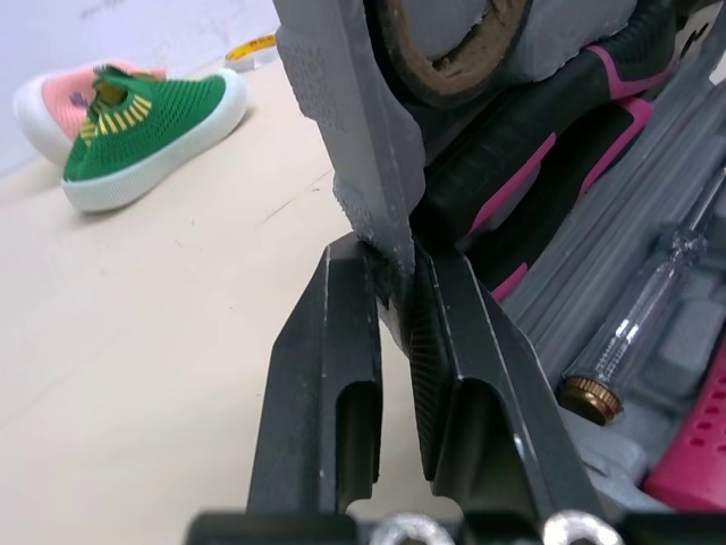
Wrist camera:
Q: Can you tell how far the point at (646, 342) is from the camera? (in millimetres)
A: 123 millimetres
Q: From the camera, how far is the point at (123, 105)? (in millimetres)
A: 319 millimetres
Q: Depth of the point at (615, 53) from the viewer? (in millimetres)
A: 96 millimetres
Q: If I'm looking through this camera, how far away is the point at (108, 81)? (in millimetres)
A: 314 millimetres
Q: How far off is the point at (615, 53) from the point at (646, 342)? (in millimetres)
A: 77 millimetres
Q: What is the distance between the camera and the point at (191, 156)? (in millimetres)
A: 373 millimetres
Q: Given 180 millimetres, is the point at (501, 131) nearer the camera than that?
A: yes
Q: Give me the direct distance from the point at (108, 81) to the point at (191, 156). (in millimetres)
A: 80 millimetres
